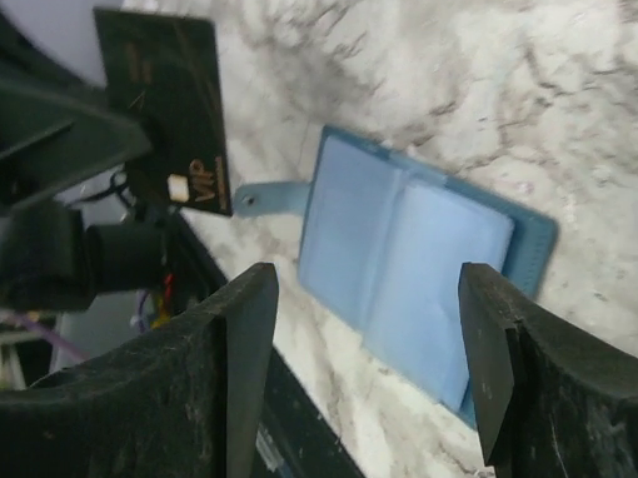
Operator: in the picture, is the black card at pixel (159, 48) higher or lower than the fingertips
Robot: Higher
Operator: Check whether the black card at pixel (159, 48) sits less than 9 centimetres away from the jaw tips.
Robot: No
